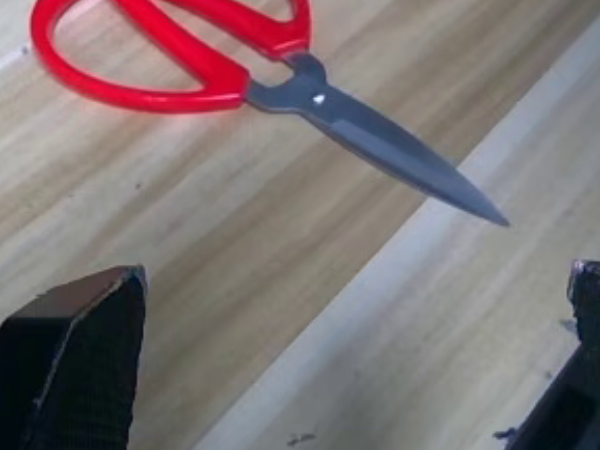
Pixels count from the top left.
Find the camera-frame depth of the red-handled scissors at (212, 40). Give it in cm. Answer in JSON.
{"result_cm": 26.7}
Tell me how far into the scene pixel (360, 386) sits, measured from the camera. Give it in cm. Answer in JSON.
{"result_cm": 19.4}
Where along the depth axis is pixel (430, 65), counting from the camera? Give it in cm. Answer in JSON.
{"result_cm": 25.7}
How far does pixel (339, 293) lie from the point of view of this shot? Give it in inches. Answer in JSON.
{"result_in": 8.2}
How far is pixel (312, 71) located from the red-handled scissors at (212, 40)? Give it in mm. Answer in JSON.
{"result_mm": 38}
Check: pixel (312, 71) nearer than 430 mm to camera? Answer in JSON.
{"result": true}
